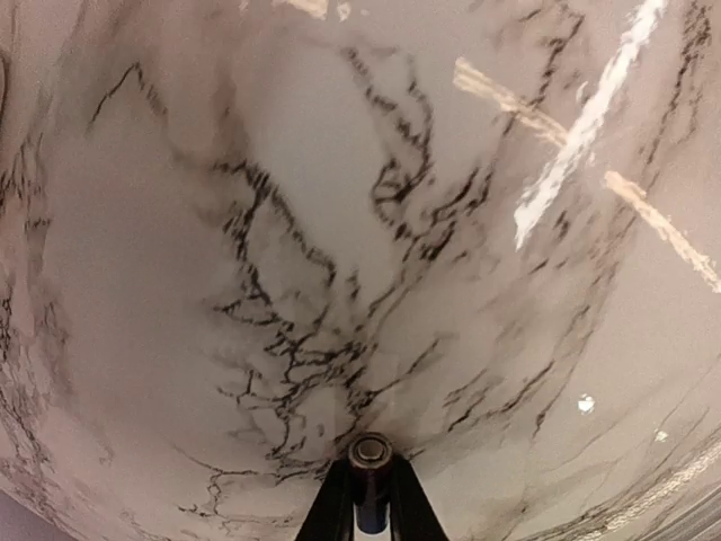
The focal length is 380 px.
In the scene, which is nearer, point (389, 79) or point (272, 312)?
point (389, 79)

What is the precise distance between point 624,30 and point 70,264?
0.377ft

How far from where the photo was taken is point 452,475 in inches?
3.74

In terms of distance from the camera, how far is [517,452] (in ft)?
0.29

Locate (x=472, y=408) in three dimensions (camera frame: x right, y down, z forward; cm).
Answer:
(2.4, 2.9, 8.0)

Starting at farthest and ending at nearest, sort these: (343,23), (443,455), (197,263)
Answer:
(443,455) → (197,263) → (343,23)

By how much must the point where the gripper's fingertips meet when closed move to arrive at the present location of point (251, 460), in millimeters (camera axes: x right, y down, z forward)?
(-34, -1, 4)

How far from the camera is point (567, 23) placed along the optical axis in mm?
41

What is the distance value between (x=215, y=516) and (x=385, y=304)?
0.416ft

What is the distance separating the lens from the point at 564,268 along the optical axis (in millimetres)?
61

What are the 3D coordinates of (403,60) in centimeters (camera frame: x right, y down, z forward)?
(0.5, -3.0, 4.7)

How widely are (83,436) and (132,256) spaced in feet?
0.32

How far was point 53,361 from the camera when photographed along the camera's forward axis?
0.09m

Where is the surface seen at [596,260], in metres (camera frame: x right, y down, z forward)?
(0.041, -0.003, 0.060)

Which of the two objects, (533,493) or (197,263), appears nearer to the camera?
(197,263)

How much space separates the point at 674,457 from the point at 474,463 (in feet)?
0.26

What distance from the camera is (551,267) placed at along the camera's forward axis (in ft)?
0.20

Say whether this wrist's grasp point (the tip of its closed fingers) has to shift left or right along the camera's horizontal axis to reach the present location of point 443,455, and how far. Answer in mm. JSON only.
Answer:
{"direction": "right", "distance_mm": 19}

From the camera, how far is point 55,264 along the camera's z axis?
6.8 centimetres

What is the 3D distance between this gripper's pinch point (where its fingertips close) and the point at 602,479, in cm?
7.8

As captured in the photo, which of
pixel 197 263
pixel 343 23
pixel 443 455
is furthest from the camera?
pixel 443 455

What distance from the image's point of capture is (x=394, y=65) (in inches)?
1.87

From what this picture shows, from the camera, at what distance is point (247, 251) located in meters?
0.06

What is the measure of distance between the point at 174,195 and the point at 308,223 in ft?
0.08

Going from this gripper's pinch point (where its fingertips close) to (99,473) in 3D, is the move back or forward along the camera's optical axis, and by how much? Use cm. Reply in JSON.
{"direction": "forward", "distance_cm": 3.0}

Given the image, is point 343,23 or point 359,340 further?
point 359,340

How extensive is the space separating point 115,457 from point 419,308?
0.13 meters
